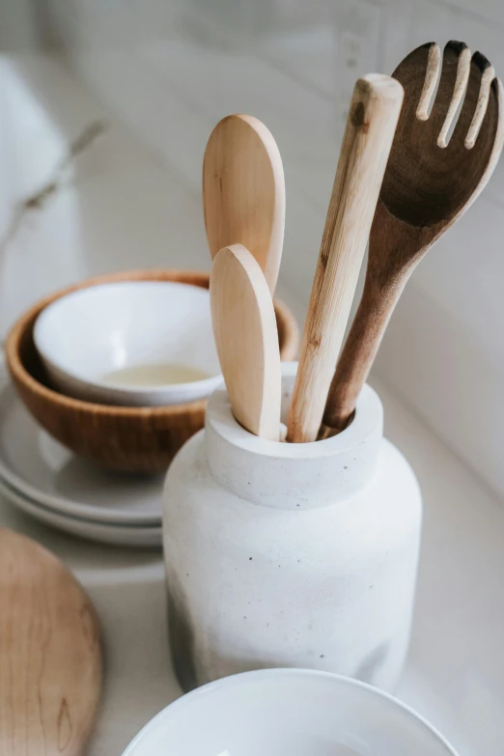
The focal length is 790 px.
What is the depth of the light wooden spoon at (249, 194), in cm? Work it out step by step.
Opposite edges: (270, 132), (270, 291)
Physical size parallel to the image plane ≈ 6.5 cm
Size in pixels = 291 − 132 = 159 px
Distance from the camera = focal length × physical size / size in pixels = 790 × 6.5 / 159 = 32.3 cm
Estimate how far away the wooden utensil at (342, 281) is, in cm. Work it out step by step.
Opposite edges: (382, 75), (301, 444)
Physical size parallel to the image plane ≈ 13.3 cm
Size in pixels = √((382 − 301)² + (444 − 75)²) = 378 px
Distance from the camera = focal length × physical size / size in pixels = 790 × 13.3 / 378 = 27.8 cm
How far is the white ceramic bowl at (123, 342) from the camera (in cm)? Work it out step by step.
Opposite edges: (33, 341), (214, 341)
Physical size parallel to the image plane ≈ 13.6 cm
Size in pixels = 214 − 33 = 181 px
Distance from the camera = focal length × physical size / size in pixels = 790 × 13.6 / 181 = 59.4 cm
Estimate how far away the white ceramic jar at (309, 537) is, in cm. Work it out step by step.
Opposite edges: (368, 385), (368, 683)
Physical size parallel to the image plane ≈ 12.9 cm
Size in pixels = 683 − 385 = 298 px
Distance from the camera = focal length × physical size / size in pixels = 790 × 12.9 / 298 = 34.2 cm
